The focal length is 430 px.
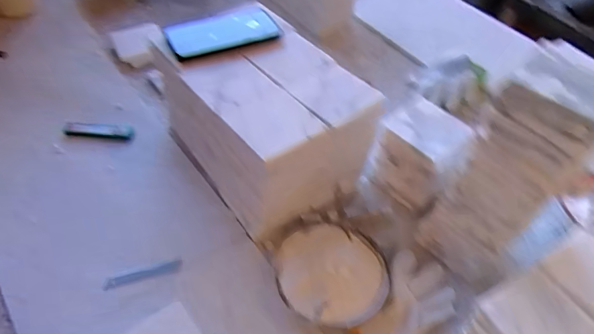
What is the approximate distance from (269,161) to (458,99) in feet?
1.63

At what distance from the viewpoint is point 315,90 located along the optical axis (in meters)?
0.60

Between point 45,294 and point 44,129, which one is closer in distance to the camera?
point 45,294

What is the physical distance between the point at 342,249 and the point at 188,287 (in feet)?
0.71

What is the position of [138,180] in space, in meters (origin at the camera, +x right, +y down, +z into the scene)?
(-0.258, 0.022, 0.692)

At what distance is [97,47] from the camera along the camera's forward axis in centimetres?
90.2

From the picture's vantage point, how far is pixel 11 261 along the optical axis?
0.59 meters

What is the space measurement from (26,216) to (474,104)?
798 mm

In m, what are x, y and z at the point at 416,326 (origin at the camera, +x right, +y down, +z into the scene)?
(0.156, 0.209, 0.555)

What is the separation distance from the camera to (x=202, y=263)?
0.60 m

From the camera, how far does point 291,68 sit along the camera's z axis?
0.62m

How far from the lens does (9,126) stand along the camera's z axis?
76.1 centimetres

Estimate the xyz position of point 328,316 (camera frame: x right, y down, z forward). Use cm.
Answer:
(4.0, 18.9, 54.0)

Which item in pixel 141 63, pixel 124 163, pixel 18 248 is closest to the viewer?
pixel 18 248

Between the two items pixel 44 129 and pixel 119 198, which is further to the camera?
pixel 44 129

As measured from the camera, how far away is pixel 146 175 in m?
0.70

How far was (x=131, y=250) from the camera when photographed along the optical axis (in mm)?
615

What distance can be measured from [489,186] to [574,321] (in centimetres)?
17.2

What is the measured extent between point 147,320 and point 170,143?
317 millimetres

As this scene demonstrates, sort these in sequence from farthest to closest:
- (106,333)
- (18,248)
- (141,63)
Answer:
(141,63)
(18,248)
(106,333)

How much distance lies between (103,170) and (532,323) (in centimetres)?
64.3

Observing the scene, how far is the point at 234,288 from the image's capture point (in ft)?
1.89

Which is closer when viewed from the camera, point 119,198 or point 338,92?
point 338,92
